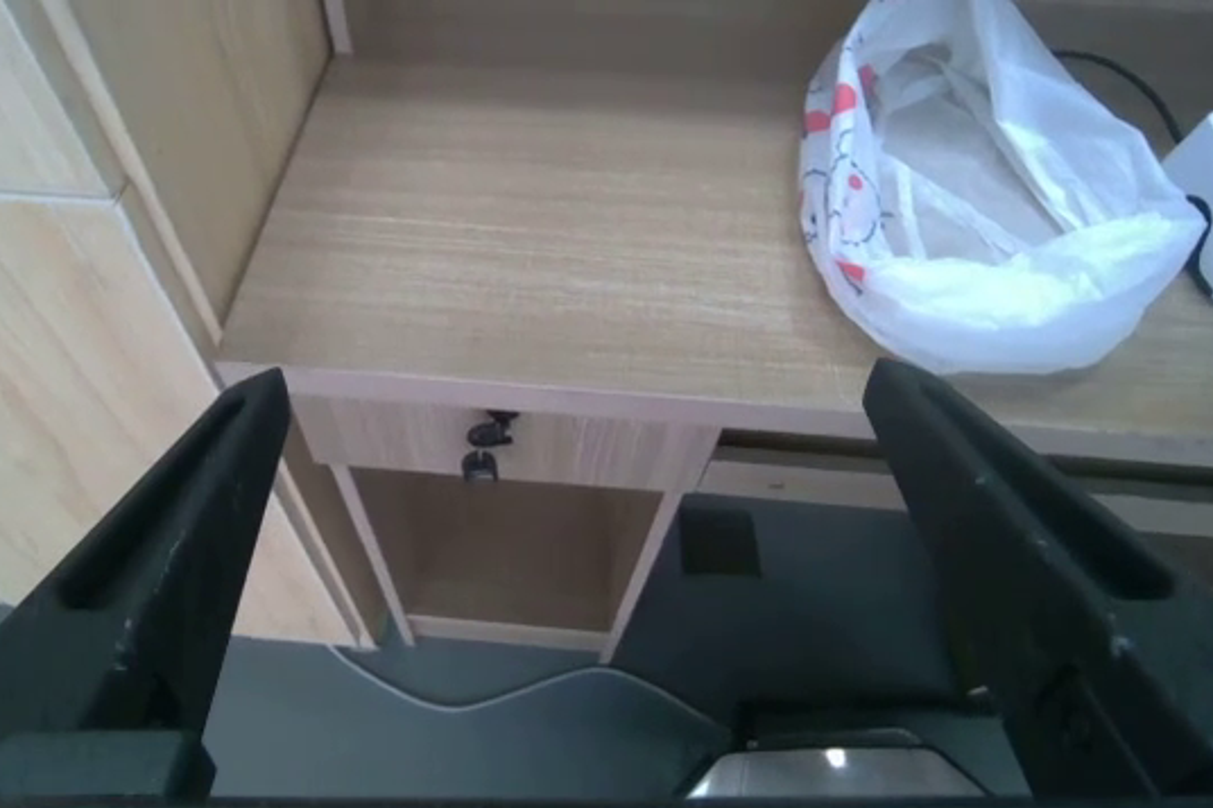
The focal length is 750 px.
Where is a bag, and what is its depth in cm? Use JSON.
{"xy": [978, 184], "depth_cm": 53.5}
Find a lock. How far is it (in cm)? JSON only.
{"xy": [487, 442], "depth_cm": 48.1}
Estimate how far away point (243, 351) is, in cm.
44.7
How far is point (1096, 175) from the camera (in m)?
0.507
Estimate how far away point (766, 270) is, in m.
0.490
